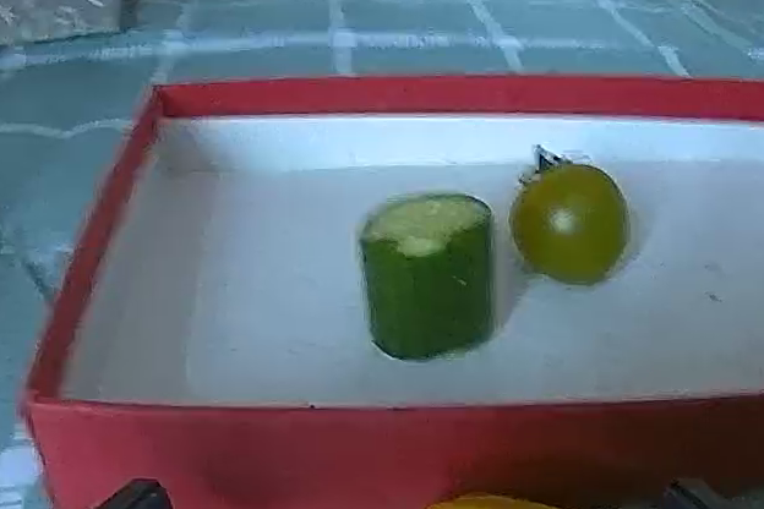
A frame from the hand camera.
Input: Quick one: depth of the red-rimmed tray?
(A) 2.6cm
(B) 11.5cm
(C) 5.5cm
(D) 24.0cm
Output: (D) 24.0cm
Input: Can I get the width of the cucumber stub seen at (423, 246)?
(A) 1.5cm
(B) 0.7cm
(C) 3.2cm
(D) 0.3cm
Output: (C) 3.2cm
Input: What's the distance to the cucumber stub seen at (423, 246) from the camera position?
(A) 21.7cm
(B) 12.9cm
Output: (A) 21.7cm
